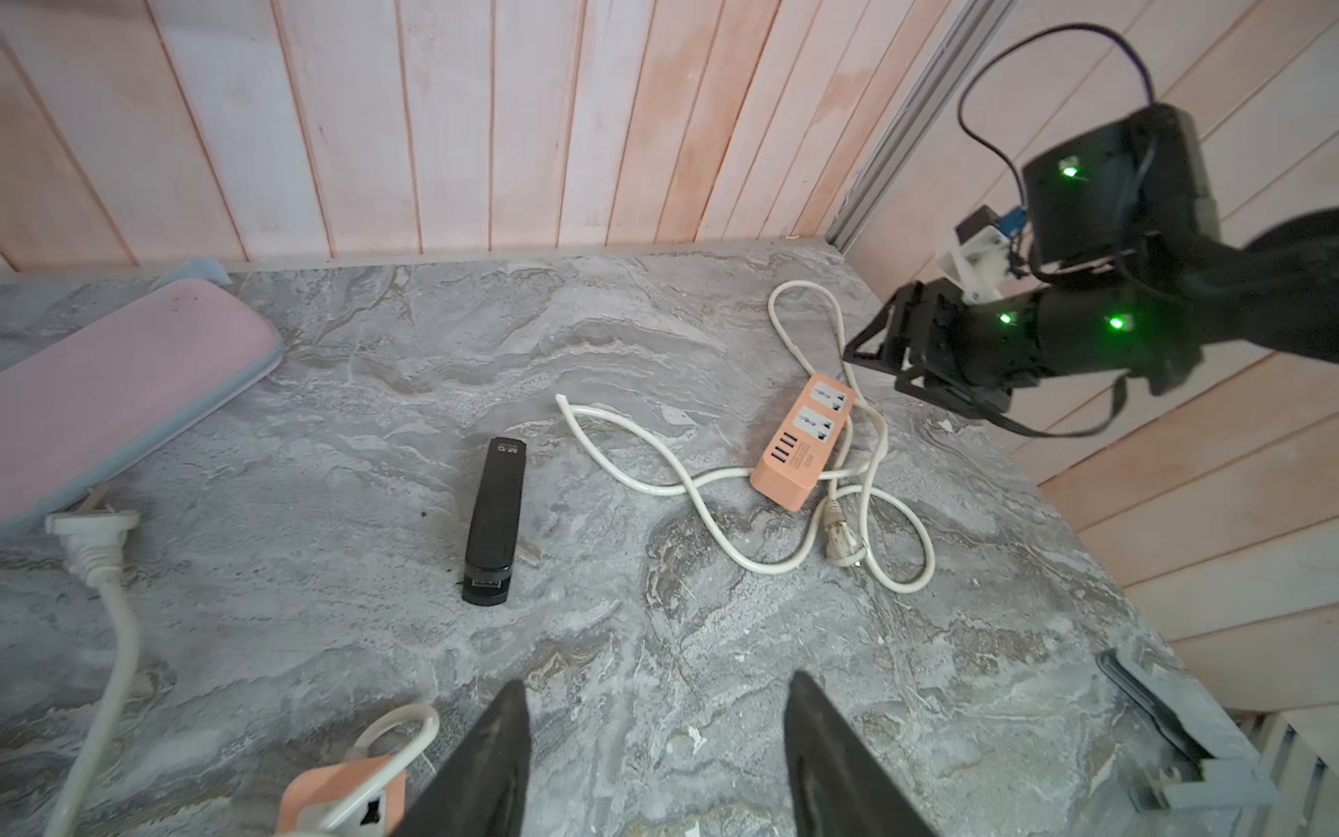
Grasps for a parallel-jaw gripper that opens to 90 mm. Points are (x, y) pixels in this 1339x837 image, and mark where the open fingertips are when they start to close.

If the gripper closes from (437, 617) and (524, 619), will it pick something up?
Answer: No

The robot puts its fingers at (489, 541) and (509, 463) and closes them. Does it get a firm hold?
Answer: No

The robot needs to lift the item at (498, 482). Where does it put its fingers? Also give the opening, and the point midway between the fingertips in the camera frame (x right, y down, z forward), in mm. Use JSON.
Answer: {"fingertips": [[457, 515], [534, 522]], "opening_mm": 49, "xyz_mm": [-108, 57, 317]}

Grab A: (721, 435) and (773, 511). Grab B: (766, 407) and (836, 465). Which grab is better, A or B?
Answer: B

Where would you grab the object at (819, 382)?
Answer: [[767, 413], [826, 472]]

